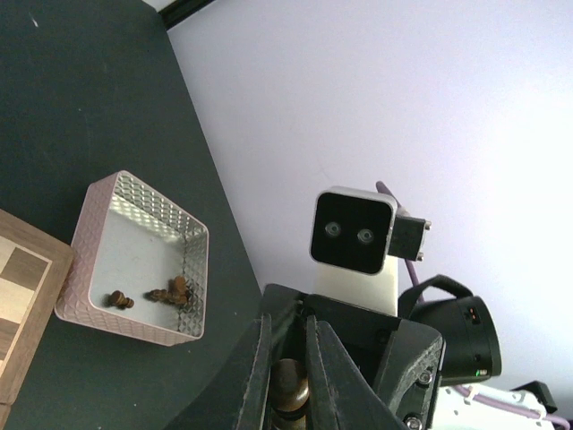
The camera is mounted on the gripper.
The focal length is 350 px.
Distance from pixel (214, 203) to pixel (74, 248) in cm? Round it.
32 cm.
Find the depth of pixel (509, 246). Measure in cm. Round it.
61 cm.
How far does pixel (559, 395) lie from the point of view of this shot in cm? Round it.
62 cm.
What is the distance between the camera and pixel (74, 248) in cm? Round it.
37 cm.
